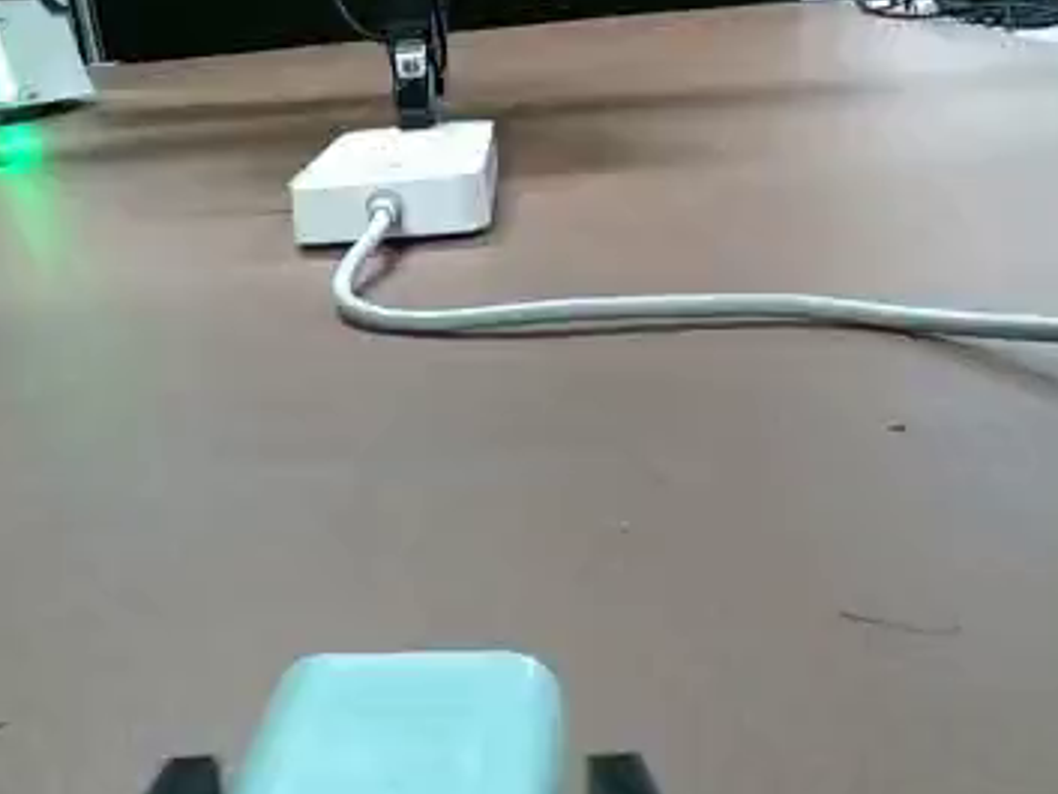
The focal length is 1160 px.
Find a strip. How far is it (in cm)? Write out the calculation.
Location: (400, 181)
Endpoints: (292, 194), (495, 175)
Apparent size = sqrt((495 - 292)^2 + (194 - 175)^2) = 204 px
Physical size: about 8.8 cm
Distance = focal length * physical size / apparent size = 1160 * 8.8 / 204 = 50.0 cm
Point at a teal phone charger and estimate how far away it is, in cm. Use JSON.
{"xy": [388, 753], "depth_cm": 14.1}
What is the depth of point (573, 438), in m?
0.29
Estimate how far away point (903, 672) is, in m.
0.19
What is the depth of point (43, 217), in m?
0.65
